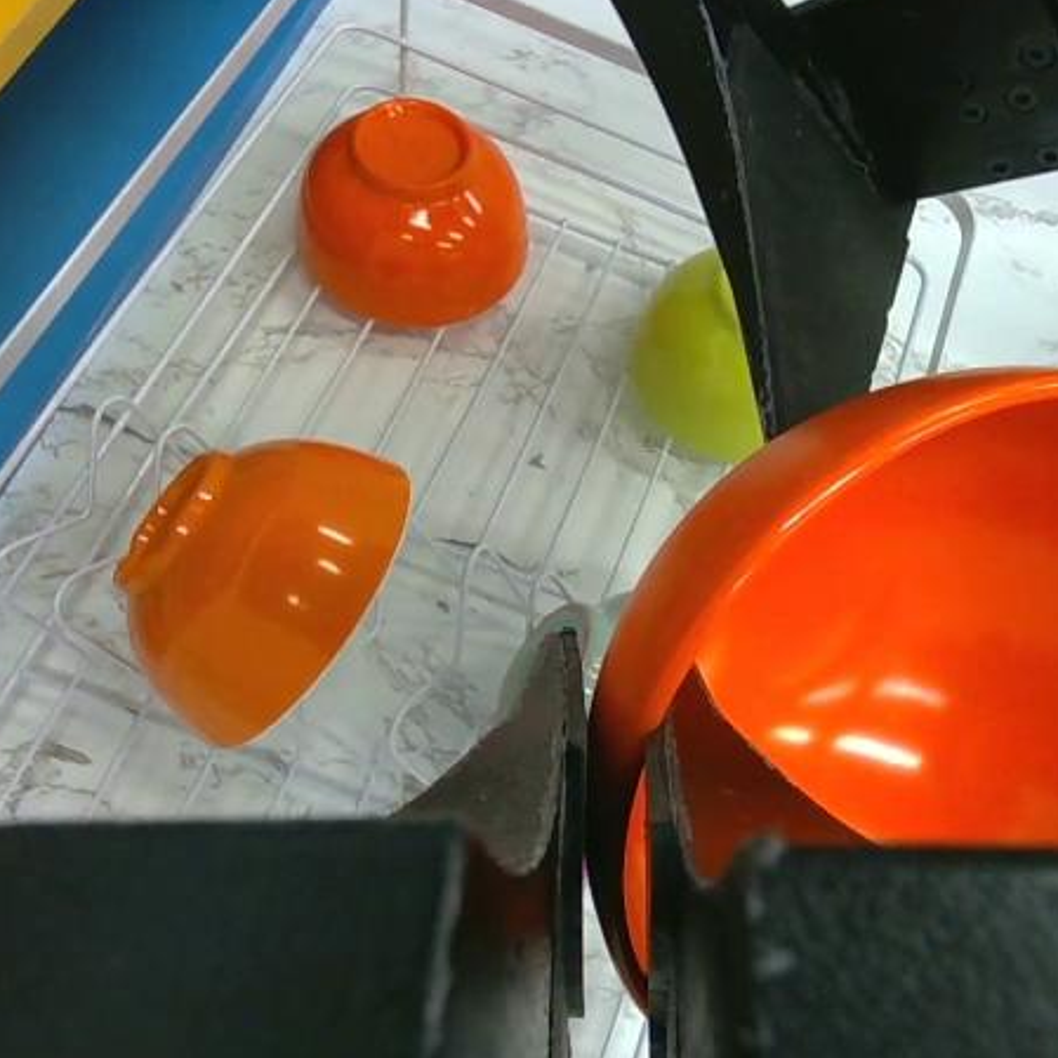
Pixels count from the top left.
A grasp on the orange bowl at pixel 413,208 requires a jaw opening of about 9.9 cm.
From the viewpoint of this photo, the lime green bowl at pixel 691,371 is 40.7 cm away.
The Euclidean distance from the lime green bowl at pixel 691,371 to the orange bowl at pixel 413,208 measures 13.8 cm.
